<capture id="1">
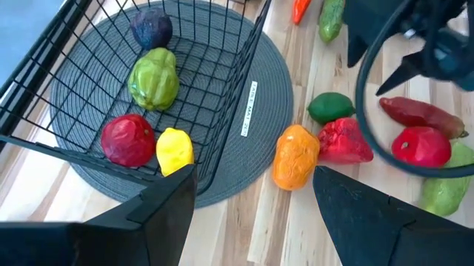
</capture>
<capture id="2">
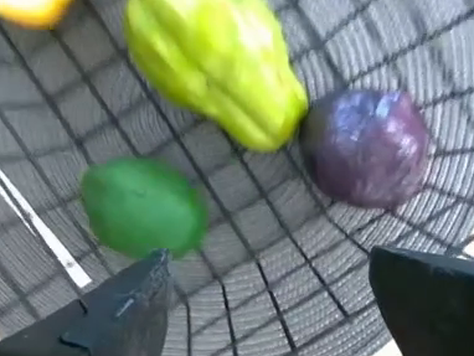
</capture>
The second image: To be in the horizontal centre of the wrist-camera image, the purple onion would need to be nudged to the left.
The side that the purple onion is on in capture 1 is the left.
